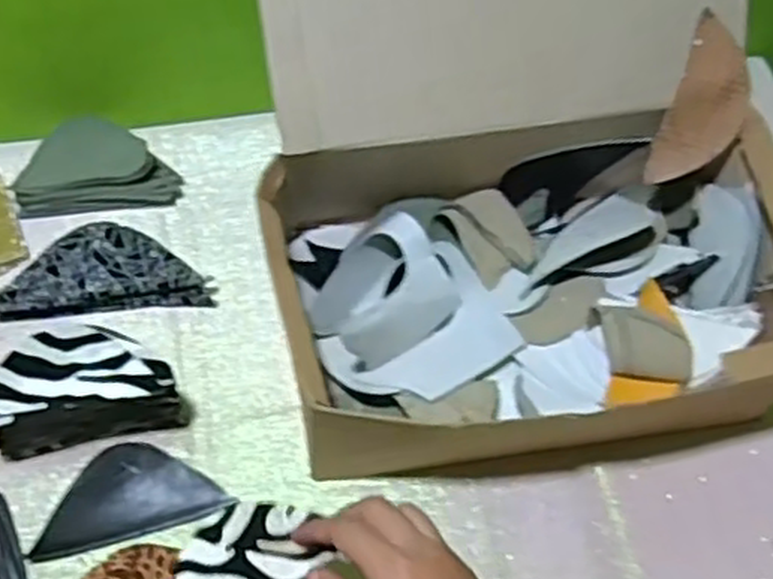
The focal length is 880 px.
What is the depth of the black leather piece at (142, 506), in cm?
58.1
